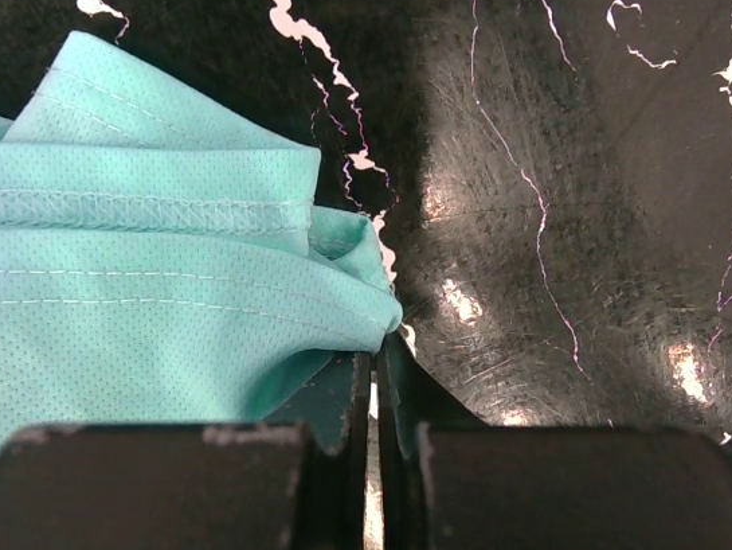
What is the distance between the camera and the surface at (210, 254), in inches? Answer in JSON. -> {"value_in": 5}
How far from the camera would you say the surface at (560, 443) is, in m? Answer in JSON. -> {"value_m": 0.03}
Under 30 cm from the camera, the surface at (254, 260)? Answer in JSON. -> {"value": true}
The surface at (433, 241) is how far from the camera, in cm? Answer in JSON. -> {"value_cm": 14}
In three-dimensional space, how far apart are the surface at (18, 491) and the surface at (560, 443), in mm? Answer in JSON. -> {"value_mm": 33}
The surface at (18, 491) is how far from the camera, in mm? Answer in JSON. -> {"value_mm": 32}
